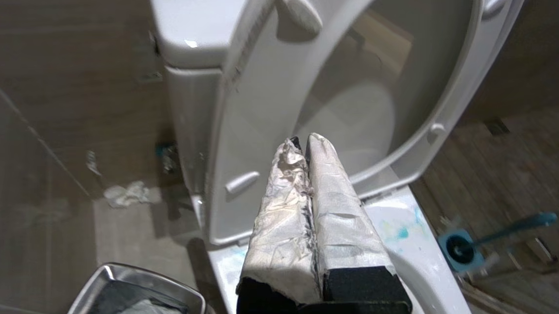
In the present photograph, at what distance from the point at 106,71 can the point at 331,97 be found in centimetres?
45.4

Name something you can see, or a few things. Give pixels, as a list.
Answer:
- lid [304,142]

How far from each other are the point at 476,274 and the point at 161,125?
0.927 metres

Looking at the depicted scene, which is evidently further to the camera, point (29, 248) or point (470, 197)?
point (470, 197)

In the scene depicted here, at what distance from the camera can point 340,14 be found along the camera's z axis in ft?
0.878

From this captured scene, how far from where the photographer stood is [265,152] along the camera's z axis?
0.363 m

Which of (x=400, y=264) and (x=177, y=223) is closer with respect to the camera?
(x=400, y=264)

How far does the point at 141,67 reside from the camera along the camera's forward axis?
616 millimetres

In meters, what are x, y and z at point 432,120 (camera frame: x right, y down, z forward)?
(0.213, -0.051, 0.449)

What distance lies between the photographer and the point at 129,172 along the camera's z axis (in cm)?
89.4

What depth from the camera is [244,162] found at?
14.31 inches

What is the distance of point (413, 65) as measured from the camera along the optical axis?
38.6cm

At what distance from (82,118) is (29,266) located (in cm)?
30.3

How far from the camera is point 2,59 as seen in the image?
1.656ft

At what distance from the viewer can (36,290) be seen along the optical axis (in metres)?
0.537

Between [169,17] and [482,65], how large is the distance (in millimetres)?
382

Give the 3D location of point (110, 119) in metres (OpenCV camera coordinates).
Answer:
(-0.375, -0.082, 0.704)

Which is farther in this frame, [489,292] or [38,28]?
[489,292]
